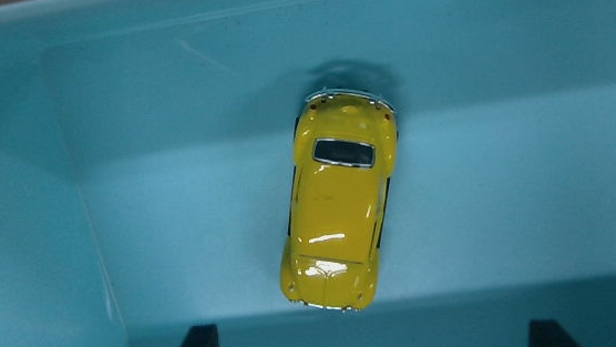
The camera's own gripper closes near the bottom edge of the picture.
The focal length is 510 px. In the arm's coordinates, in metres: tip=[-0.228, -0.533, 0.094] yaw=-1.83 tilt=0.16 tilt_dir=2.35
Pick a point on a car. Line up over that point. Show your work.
Car: at (346, 134)
Going straight down, the gripper lands at: (372, 251)
Gap right in the image ≈ -0.011 m
Gap up in the image ≈ 0.051 m
Image right, in the arm's axes = (cos(yaw), sin(yaw)) = (cos(-1.83), sin(-1.83)) = (-0.256, -0.967)
Image up, in the arm's axes = (-sin(yaw), cos(yaw)) = (0.967, -0.256)
Move = gap right · image right + gap up · image up = -0.011 · (-0.256, -0.967) + 0.051 · (0.967, -0.256) = (0.052, -0.002) m
Goal = tip + move = (-0.228, -0.533) + (0.052, -0.002) = (-0.176, -0.535) m
Distance to move = √(0.052² + (-0.002)²) = 0.052 m
Lined up already (within 0.02 m)? 0.052 ≥ 0.02, so no
